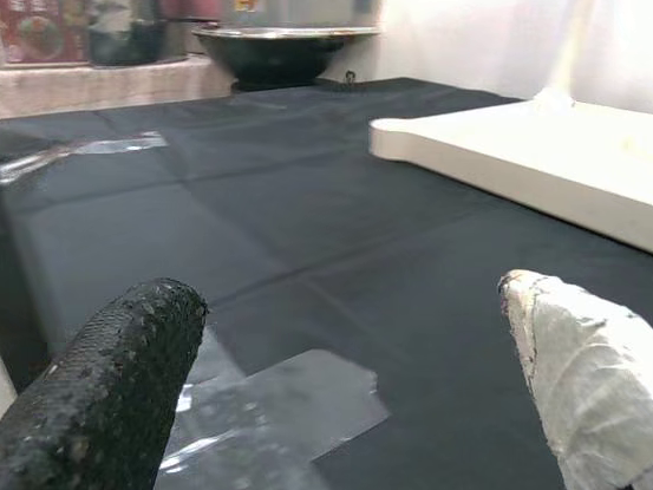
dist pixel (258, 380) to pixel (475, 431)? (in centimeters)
10.0

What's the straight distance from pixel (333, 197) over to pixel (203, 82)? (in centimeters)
89.4

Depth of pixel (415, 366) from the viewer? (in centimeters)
24.0

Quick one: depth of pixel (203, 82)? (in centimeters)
118.7

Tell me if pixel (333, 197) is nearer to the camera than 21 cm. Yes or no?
no

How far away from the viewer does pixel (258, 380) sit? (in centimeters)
22.7

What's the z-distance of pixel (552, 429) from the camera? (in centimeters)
8.1

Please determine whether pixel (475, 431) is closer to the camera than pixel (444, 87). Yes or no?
yes

